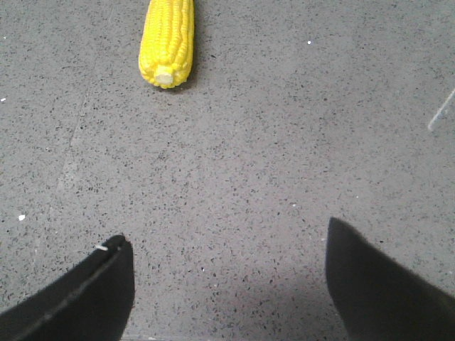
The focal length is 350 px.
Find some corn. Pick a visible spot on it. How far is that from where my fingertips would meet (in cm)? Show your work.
Where the fingertips would meet: at (234, 258), depth ≈ 11.7 cm
Corn: at (168, 37), depth ≈ 32.4 cm
Forward = object depth - fingertip depth = 32.4 - 11.7 = 20.7 cm
Right of the fingertips ≈ -5.6 cm
Down from the fingertips ≈ -14.7 cm
Distance = sqrt(forward^2 + right^2 + down^2) = sqrt(20.7^2 + (-5.6)^2 + (-14.7)^2) = 26.0 cm
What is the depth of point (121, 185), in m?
0.296
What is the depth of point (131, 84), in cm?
35.4
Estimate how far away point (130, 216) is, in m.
0.282
